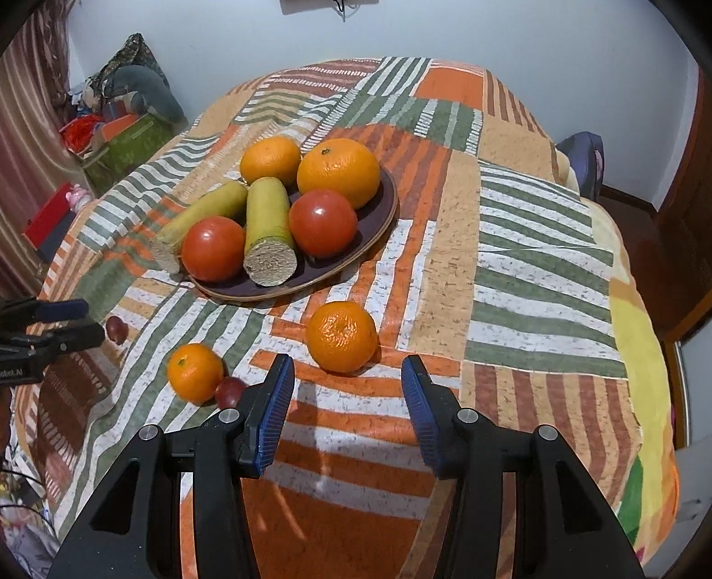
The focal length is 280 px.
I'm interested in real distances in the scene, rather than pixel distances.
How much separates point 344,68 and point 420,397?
0.61m

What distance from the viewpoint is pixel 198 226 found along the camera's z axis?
17.9 cm

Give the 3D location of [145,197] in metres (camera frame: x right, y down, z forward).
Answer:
(-0.304, -0.137, 0.308)

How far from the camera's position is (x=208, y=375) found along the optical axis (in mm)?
132

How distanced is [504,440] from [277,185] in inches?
9.54

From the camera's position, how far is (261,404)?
8.1cm

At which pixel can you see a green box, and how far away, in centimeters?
[127, 148], 93.7 centimeters

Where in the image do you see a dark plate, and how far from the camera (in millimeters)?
(381, 221), 199 millimeters

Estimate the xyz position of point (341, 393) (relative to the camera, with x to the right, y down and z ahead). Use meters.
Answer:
(-0.007, 0.054, 0.138)

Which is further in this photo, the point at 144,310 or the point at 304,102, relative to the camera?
the point at 304,102

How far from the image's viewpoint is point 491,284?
167mm

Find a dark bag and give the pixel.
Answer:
(581, 162)

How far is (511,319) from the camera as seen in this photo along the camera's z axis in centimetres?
15.7

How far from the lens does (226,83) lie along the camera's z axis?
1.04 m

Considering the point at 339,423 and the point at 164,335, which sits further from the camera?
the point at 164,335

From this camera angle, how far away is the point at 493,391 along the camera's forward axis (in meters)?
0.13

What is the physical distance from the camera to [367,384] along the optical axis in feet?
0.46

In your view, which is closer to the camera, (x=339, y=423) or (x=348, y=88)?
(x=339, y=423)

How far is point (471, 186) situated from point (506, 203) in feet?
0.12

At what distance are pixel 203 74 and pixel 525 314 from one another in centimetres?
166.4

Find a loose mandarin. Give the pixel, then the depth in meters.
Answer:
(341, 337), 0.136 meters
